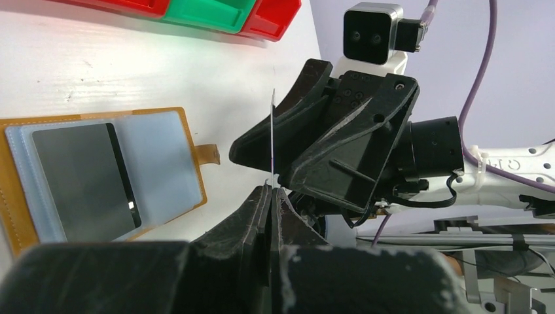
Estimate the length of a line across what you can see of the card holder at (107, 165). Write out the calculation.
Physical span ≈ 16.0 cm
Opposite edges: (20, 187), (219, 161)
Apparent span = √((219 - 20)² + (187 - 161)²) = 201 px
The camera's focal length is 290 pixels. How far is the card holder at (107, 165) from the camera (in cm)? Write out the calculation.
Distance = focal length × physical span / apparent span = 290 × 16.0 / 201 = 23.1 cm
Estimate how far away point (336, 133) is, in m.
0.177
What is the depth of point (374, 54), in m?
0.235
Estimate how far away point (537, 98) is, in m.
0.613
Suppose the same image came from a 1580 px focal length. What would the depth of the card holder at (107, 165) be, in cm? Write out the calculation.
Distance = focal length × physical span / apparent span = 1580 × 16.0 / 201 = 125.8 cm
